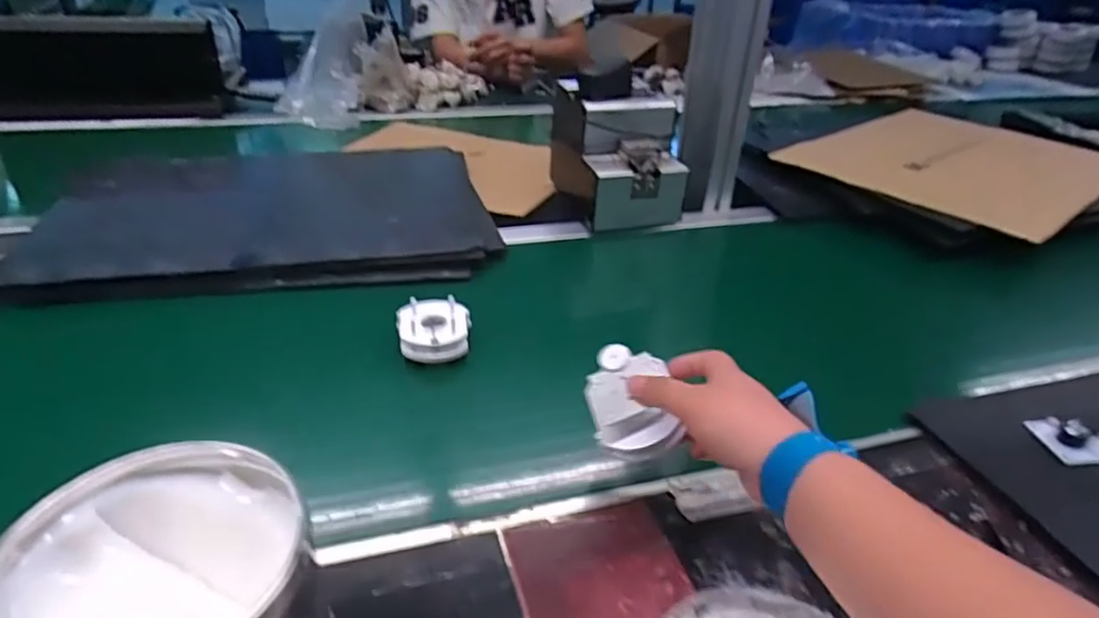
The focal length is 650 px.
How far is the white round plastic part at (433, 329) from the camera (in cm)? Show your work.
Edges: (395, 326), (471, 326)
True size ≈ 6.7 cm
Apparent size = 471 - 395 = 76 px
Distance = focal length · true size / apparent size = 650 · 6.7 / 76 = 57.3 cm
